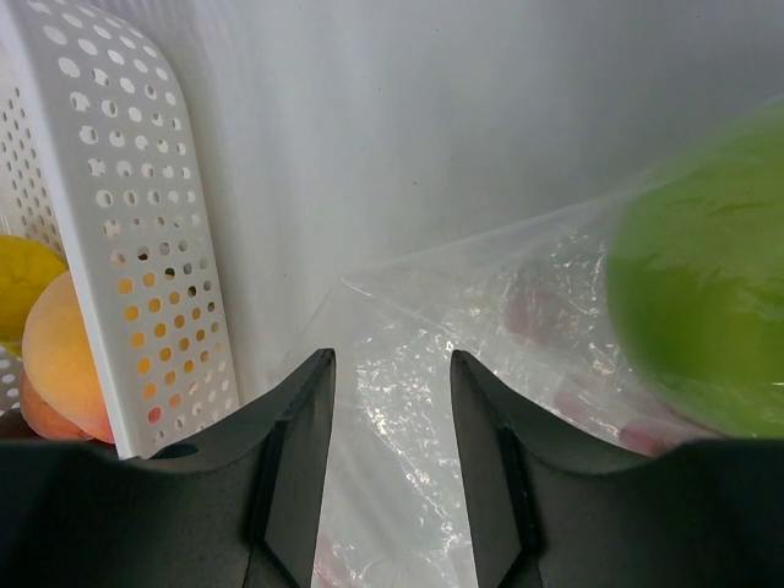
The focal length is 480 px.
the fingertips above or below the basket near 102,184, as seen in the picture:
below
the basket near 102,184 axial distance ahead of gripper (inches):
2.6
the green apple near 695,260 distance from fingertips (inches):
3.4
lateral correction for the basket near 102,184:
left
